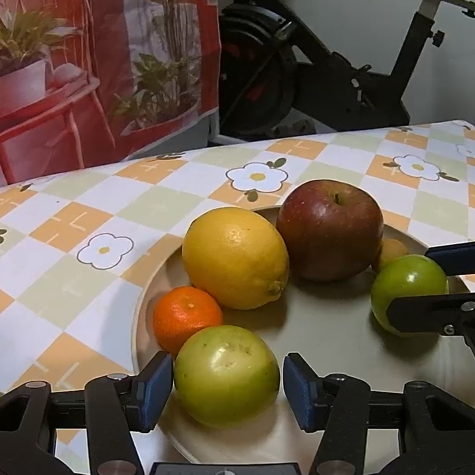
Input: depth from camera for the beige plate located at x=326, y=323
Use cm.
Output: ~21.0 cm
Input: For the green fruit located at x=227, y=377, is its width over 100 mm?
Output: no
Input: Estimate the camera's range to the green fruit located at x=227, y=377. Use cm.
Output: ~14.5 cm
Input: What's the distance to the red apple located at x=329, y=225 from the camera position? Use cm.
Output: ~19.9 cm
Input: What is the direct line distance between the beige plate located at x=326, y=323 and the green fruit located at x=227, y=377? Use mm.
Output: ~88 mm
